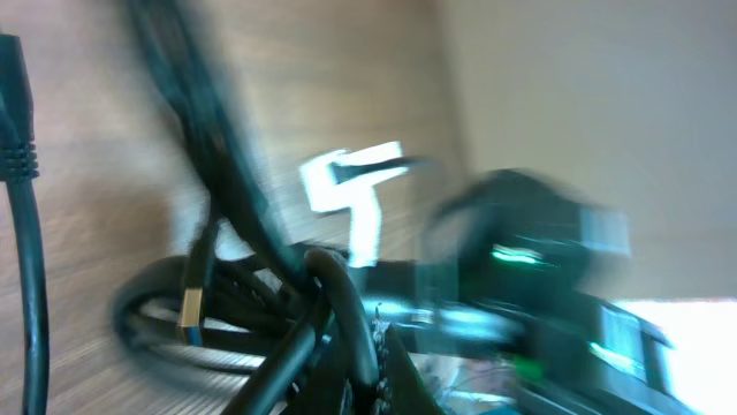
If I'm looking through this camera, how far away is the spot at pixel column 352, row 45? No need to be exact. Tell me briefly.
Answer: About 48 cm from the camera.
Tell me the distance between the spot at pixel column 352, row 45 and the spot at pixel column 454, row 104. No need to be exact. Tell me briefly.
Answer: I'd say 35 cm.
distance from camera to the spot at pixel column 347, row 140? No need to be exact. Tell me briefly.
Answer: Roughly 45 cm.
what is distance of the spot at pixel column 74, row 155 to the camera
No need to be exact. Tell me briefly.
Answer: I'd say 22 cm.
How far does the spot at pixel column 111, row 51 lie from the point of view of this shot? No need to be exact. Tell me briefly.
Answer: About 24 cm.
